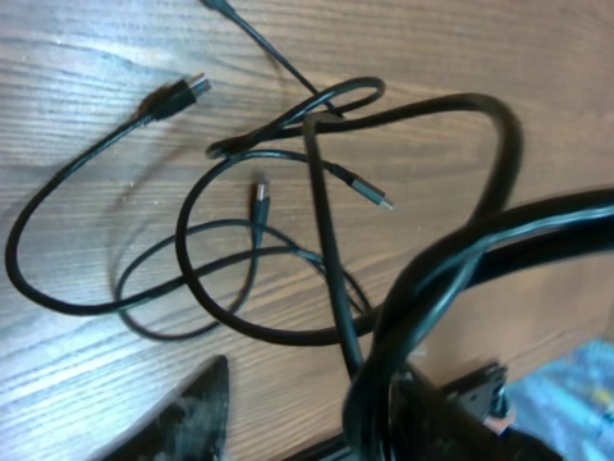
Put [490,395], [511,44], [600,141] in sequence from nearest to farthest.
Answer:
[511,44], [490,395], [600,141]

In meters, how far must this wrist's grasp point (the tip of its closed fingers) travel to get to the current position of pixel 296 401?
0.337

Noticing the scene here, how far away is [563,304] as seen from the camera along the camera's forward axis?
69.1 centimetres

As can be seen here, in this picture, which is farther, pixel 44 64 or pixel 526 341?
pixel 526 341

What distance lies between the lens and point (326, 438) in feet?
1.460

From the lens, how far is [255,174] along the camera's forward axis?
12.53 inches

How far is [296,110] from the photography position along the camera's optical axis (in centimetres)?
31.9

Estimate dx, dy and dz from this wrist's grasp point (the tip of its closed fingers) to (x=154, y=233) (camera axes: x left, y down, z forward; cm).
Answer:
(10.6, -3.2, 19.2)

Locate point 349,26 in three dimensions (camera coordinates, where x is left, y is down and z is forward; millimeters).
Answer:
(-34, -162, 329)

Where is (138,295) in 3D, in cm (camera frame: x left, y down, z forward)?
(11.8, 4.5, 29.3)

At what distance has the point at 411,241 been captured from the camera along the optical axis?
436mm

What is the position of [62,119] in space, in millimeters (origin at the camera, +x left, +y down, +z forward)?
(142, -64, 242)

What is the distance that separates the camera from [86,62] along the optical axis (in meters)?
0.241

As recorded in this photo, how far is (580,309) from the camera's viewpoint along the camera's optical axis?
2.416 ft

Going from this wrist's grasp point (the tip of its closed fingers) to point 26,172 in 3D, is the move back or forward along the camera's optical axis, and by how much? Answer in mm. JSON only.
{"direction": "forward", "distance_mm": 144}

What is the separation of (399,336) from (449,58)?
1.275 ft

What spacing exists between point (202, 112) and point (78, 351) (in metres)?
0.182

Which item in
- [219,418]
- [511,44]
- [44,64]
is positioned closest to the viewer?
[219,418]

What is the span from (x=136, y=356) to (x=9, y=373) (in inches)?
2.96

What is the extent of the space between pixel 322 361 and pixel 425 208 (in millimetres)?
189

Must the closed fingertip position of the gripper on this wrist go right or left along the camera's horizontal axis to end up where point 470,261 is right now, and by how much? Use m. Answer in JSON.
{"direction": "right", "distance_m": 0.027}

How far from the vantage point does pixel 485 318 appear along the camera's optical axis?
0.560 meters

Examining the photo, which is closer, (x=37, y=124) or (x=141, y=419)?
(x=37, y=124)

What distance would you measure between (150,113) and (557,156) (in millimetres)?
526

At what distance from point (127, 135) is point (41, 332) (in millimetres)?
136

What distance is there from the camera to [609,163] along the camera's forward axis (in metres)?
0.647

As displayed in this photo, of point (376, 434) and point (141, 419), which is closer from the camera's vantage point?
point (376, 434)
